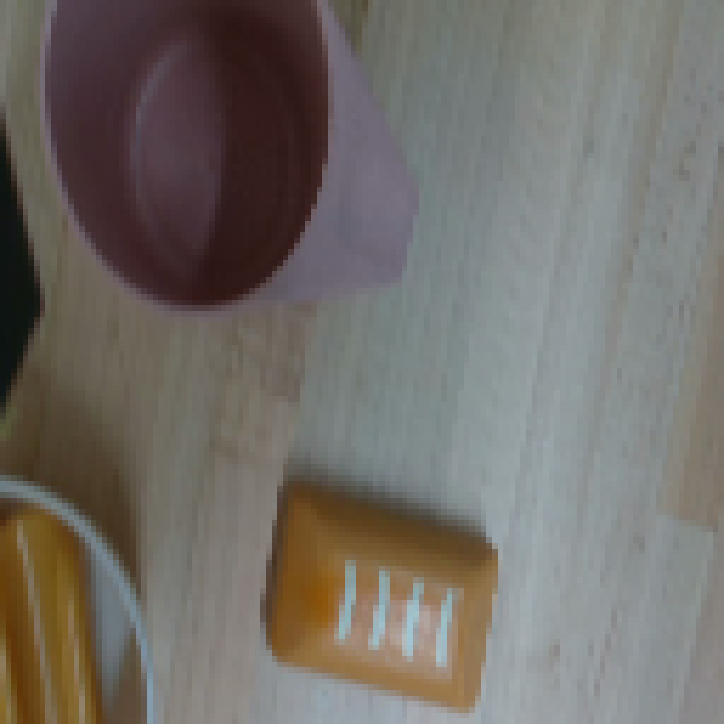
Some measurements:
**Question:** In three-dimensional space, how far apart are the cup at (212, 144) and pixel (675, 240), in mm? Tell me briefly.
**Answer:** From the cup at (212, 144) to pixel (675, 240) it is 193 mm.

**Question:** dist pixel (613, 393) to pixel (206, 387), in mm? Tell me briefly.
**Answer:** A string stretched from pixel (613, 393) to pixel (206, 387) would measure 170 mm.

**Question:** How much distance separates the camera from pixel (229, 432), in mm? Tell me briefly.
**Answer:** The depth of pixel (229, 432) is 291 mm.

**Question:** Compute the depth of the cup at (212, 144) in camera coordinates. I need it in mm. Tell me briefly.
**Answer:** Seen from the camera, the cup at (212, 144) lies at a depth of 278 mm.

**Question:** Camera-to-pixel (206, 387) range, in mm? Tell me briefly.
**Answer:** Measured from the camera, pixel (206, 387) is 289 mm away.

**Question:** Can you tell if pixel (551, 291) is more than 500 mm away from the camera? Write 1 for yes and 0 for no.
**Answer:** 0

